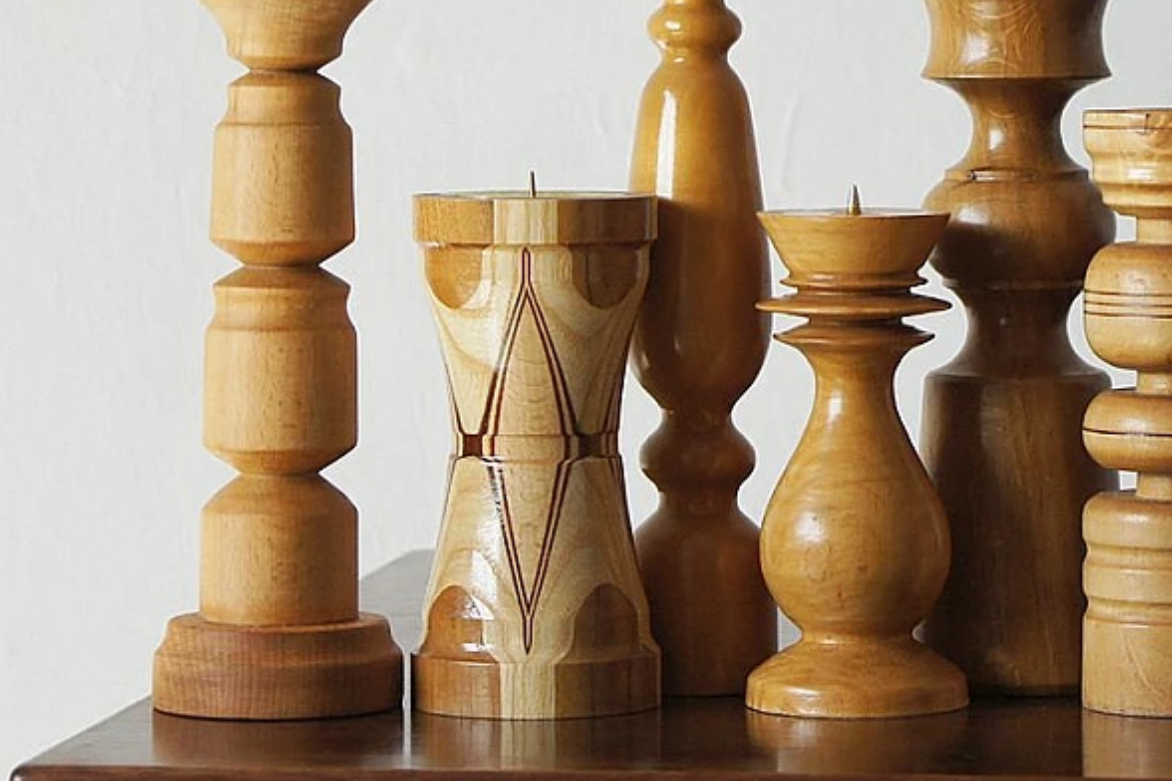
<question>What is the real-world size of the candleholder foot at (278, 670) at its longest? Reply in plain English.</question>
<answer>Around 0.08 m long.</answer>
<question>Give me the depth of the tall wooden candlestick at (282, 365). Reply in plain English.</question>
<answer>Estimated at 1.37 m.</answer>
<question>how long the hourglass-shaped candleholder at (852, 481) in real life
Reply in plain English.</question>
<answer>That's around 0.17 m.</answer>
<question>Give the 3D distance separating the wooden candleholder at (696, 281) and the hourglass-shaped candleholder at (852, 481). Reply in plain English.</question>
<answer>0.10 m or so.</answer>
